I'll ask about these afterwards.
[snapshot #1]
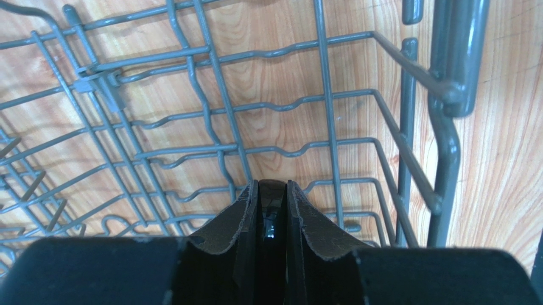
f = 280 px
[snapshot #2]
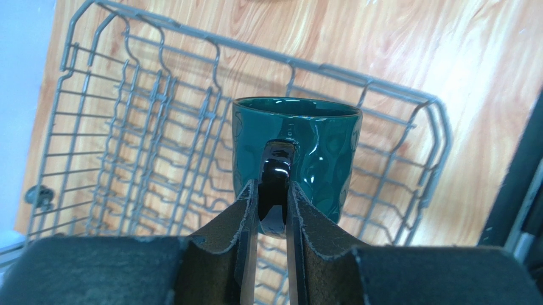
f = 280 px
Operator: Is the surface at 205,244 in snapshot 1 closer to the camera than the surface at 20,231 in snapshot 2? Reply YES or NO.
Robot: YES.
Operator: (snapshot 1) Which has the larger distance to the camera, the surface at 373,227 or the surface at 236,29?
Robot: surface at 373,227
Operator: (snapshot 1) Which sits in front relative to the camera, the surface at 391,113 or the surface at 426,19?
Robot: surface at 426,19
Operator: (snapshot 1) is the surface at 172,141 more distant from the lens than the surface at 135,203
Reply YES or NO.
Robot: NO.
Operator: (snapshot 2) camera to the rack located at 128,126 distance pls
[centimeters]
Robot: 43.3
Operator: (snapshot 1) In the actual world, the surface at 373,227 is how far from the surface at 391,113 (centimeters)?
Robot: 9.0
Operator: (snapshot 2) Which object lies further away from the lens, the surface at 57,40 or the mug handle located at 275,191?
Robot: surface at 57,40
